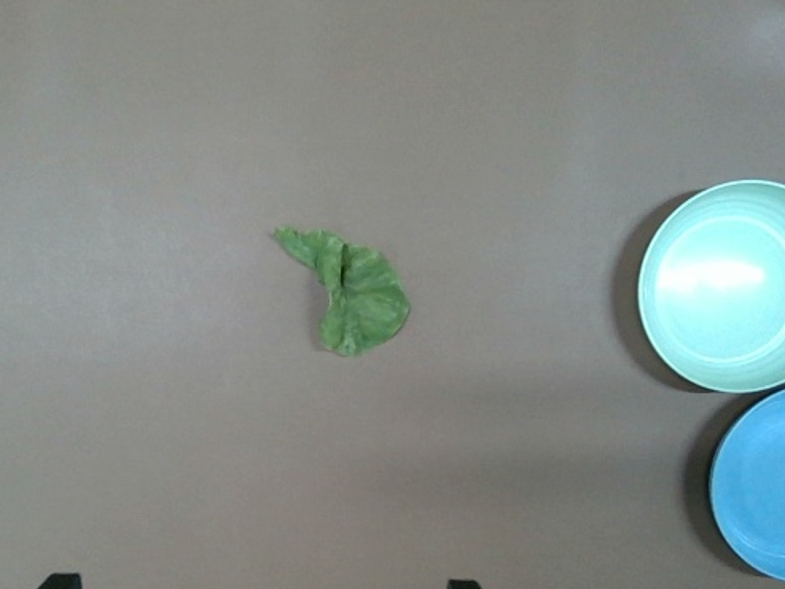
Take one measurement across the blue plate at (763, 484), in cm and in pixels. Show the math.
Real size ≈ 16.6 cm
Opposite edges: (758, 401), (758, 570)
Size in pixels = 570 - 401 = 169 px
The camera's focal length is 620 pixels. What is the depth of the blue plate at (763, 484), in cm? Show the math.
Distance from the camera = focal length · real size / size in pixels = 620 · 16.6 / 169 = 60.9 cm
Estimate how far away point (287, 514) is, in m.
0.618
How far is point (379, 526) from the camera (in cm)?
61.8
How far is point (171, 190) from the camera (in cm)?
59.4
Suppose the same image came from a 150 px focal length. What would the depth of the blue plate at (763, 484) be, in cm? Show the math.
Distance from the camera = focal length · real size / size in pixels = 150 · 16.6 / 169 = 14.7 cm
